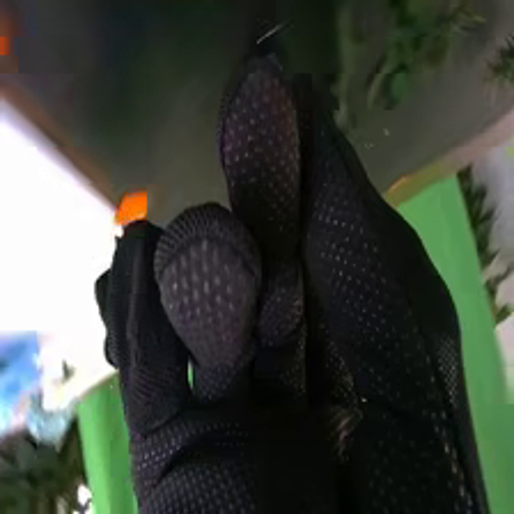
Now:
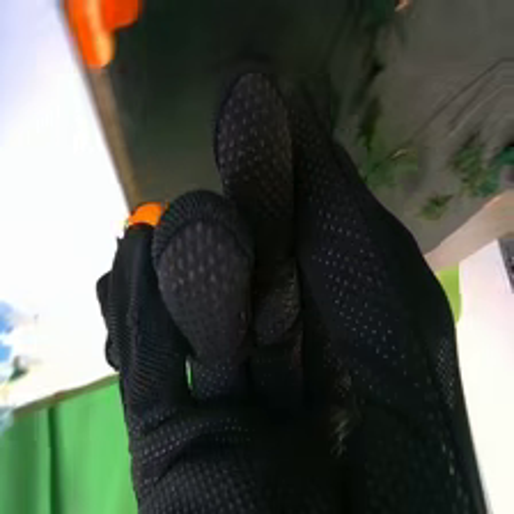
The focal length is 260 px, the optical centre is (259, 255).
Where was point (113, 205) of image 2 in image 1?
[96, 208]
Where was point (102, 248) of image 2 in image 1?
[103, 252]
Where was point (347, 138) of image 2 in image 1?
[373, 19]
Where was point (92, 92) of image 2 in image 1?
[16, 97]
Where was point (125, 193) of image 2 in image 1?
[104, 193]
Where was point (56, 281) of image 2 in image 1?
[70, 293]
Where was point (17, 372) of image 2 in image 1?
[66, 374]
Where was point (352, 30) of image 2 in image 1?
out of view
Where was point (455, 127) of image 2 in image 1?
out of view
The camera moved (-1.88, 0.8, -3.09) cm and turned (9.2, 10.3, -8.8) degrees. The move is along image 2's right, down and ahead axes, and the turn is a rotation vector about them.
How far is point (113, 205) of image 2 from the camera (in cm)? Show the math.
In image 1: (96, 208)
Lens distortion: small, but non-square pixels can throw off triangulation
Depth ~ 14.2 cm
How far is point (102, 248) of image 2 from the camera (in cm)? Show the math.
In image 1: (103, 252)
Lens distortion: small
Corrected for the turn = (103, 252) rotated by (-9.2, -10.3, 8.8) degrees = (30, 265)
Parallax in x = 30 - 102 = -72 px
Pixels from centre = 30 - 259 = -229 px
Depth = (focal length * move right - pixels from centre * move ahead) / parallax = (260 * (-1.88) - (-229) * (-3.09)) / (-72) = (-488.8 - 707.61) / (-72) = -1196.41 / (-72) = 16.6 cm
